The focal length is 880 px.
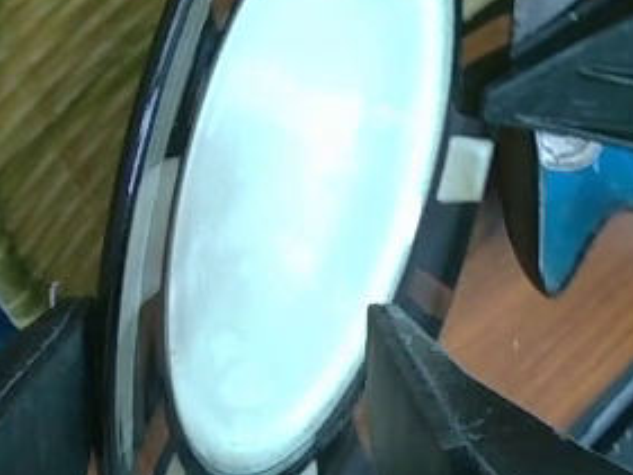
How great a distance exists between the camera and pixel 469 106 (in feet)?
0.995

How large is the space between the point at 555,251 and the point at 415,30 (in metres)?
0.140

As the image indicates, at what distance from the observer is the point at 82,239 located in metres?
0.203

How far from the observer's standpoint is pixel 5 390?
100 millimetres

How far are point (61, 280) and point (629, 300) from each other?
37.8cm

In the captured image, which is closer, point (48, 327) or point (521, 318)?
point (48, 327)

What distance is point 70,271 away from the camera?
0.670 feet

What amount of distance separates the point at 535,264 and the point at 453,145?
86mm

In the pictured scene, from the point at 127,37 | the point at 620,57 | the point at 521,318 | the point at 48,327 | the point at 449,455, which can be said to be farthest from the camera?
the point at 521,318

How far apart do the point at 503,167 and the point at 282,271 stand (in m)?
0.153

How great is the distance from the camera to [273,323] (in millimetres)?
242

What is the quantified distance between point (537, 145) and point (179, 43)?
24.3cm

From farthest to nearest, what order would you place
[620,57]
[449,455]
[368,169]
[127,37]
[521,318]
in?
[521,318] > [620,57] > [368,169] > [127,37] > [449,455]

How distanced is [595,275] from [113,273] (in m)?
0.385

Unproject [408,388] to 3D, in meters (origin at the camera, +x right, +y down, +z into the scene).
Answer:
(0.011, 0.018, 0.106)

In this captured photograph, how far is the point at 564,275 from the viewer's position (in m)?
0.377

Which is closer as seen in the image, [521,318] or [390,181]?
[390,181]

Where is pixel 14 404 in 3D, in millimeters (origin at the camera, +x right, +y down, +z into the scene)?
(-33, 18, 97)

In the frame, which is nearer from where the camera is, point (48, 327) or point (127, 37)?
point (48, 327)

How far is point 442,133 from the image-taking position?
295 mm

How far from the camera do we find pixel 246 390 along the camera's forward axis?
233 mm

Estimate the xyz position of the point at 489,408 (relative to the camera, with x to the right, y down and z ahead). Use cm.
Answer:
(1.9, 1.9, 9.9)

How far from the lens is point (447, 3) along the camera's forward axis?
272 millimetres
